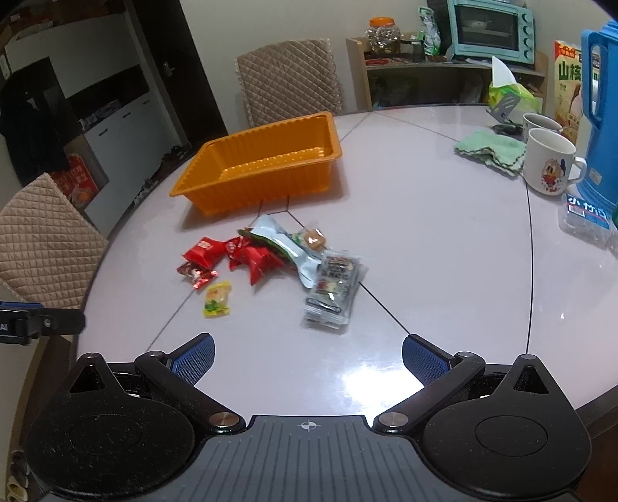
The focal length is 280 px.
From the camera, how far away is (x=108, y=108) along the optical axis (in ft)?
6.262

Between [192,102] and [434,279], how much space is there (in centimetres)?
333.5

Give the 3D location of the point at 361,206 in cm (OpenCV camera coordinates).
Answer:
(7.4, -8.7, 39.8)

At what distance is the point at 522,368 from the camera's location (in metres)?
0.068

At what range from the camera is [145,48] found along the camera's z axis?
2.069 meters

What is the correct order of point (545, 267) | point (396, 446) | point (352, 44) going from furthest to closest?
point (352, 44) → point (545, 267) → point (396, 446)

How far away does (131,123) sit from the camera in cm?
215.0

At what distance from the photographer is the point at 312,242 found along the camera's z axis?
1.122 feet

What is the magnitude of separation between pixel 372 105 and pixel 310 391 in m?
1.180

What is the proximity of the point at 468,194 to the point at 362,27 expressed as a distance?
1.253m

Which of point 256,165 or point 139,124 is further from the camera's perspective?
point 139,124

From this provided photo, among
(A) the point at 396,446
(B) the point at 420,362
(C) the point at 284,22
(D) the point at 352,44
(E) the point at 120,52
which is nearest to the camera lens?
(A) the point at 396,446

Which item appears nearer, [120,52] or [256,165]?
[256,165]

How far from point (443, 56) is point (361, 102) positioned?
0.450m

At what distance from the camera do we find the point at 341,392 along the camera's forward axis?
0.769 feet

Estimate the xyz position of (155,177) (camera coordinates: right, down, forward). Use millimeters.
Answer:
(-1527, -900, 2483)

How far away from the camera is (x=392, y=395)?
22.2 centimetres

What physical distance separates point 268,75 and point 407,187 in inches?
40.87

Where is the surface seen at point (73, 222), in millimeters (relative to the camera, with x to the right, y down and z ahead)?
(-879, -169, 802)

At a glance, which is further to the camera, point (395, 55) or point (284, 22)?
point (284, 22)

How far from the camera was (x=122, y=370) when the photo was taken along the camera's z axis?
77 mm

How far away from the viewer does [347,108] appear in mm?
1376

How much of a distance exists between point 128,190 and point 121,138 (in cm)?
50.8
